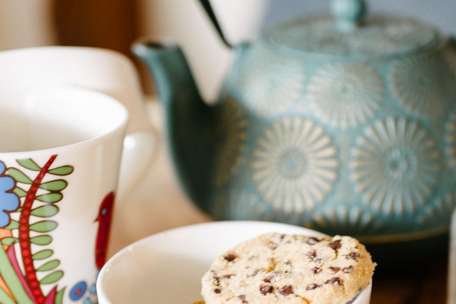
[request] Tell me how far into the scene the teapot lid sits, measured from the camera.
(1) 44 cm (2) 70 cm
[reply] (2) 70 cm
